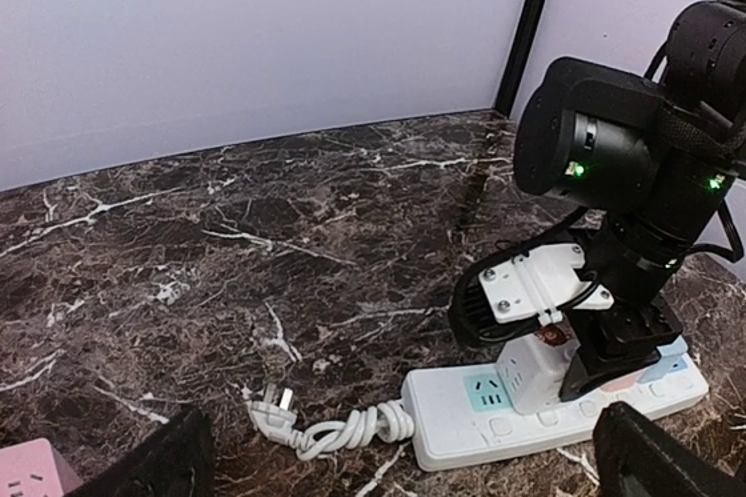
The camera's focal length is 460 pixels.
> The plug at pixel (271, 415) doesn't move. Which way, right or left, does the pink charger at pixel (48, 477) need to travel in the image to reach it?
right
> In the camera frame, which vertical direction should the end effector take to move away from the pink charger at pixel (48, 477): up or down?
up
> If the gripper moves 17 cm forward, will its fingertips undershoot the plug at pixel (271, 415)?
no
